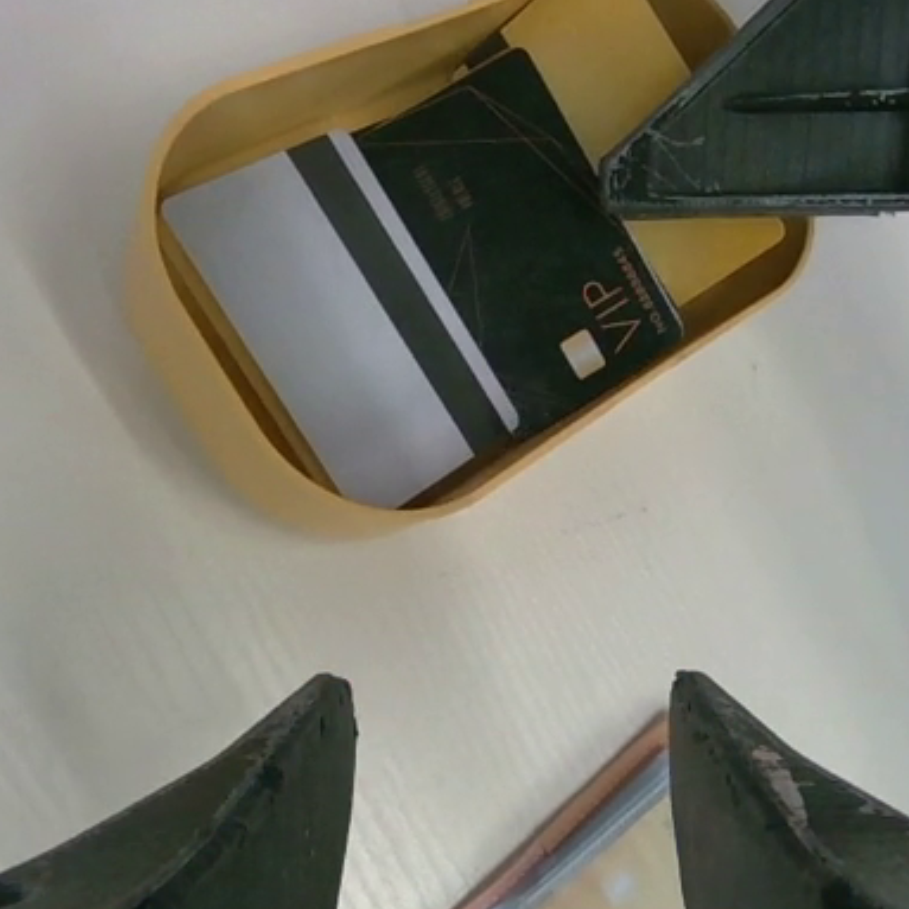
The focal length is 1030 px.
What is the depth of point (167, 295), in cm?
20.3
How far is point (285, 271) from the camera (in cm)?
23.8
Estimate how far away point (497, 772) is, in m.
0.27
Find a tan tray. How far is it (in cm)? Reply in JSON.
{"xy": [620, 43], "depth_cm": 28.0}
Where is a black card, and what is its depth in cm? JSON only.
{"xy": [480, 162], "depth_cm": 27.0}
